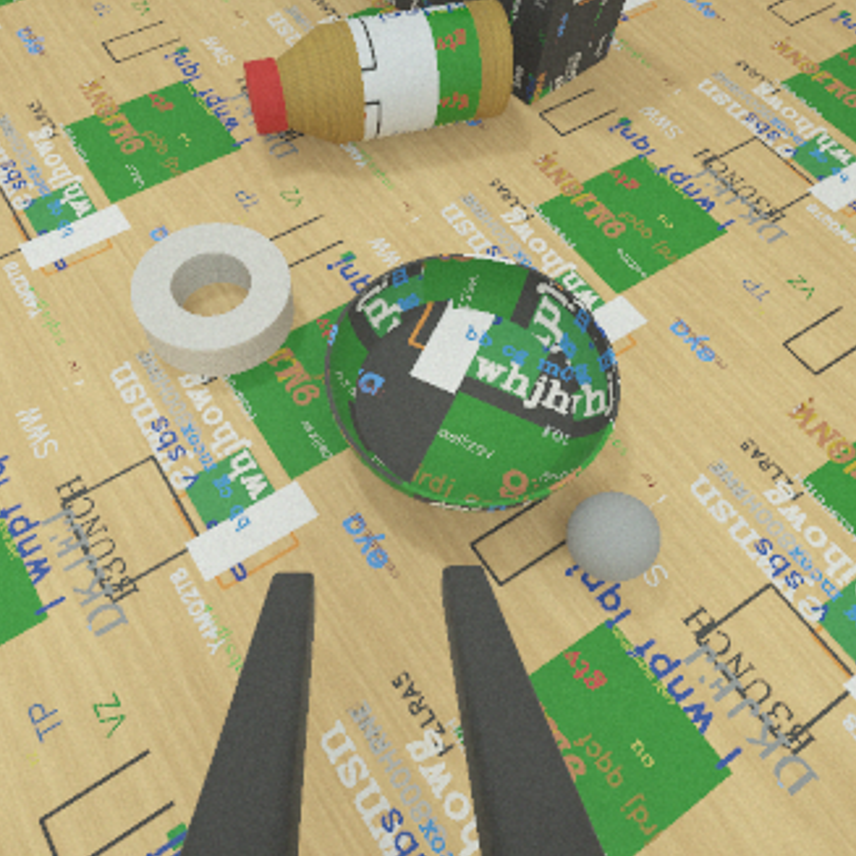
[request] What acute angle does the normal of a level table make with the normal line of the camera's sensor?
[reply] 28 degrees.
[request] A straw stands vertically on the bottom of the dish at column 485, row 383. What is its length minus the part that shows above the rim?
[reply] 2 cm.
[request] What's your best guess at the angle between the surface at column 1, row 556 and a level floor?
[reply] 0 degrees.
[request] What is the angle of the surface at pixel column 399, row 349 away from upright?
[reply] 90 degrees.
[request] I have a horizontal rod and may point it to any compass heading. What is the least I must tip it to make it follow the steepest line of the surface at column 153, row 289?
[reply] 0 degrees.
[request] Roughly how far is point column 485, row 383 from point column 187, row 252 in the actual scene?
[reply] 13 cm.
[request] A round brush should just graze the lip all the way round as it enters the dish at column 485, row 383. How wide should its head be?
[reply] 10 cm.
